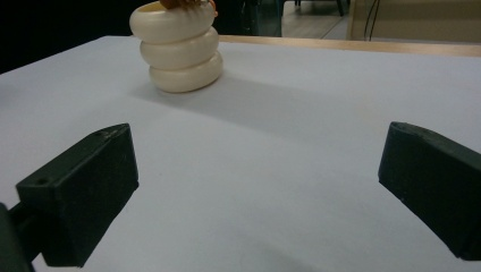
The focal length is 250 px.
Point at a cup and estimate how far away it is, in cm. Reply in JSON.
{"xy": [178, 48], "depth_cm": 28.9}
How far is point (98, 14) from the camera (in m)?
1.159
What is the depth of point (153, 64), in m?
0.310
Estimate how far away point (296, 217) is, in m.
0.161
